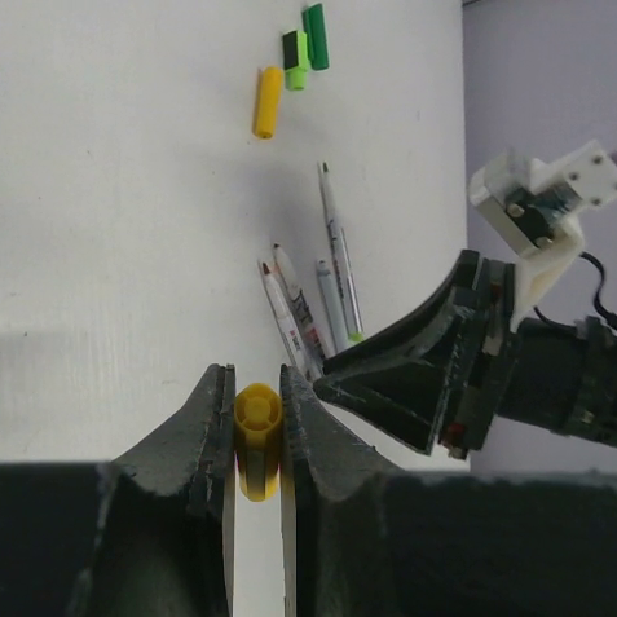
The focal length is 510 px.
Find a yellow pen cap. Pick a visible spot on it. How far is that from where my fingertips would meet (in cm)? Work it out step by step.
Where the fingertips would meet: pixel (260, 377), depth ≈ 14.9 cm
Yellow pen cap: pixel (269, 87), depth ≈ 29.9 cm
Forward = object depth − fingertip depth = 29.9 − 14.9 = 15.0 cm
Right of the fingertips ≈ 0.5 cm
Down from the fingertips ≈ -15.3 cm
Distance = √(forward² + right² + down²) = √(15.0² + 0.5² + (-15.3)²) = 21.4 cm
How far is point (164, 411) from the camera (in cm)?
24.5
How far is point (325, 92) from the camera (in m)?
0.367
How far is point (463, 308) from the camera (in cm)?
24.1
